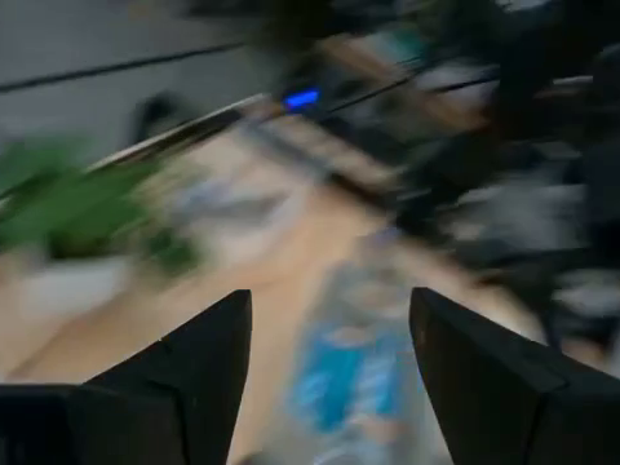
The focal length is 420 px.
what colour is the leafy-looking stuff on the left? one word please green
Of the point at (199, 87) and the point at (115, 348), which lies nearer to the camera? point at (115, 348)
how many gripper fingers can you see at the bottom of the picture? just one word two
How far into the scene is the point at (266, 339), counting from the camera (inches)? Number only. 15.7
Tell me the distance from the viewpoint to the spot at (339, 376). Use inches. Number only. 15.5
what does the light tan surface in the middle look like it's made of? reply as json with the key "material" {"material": "wood"}
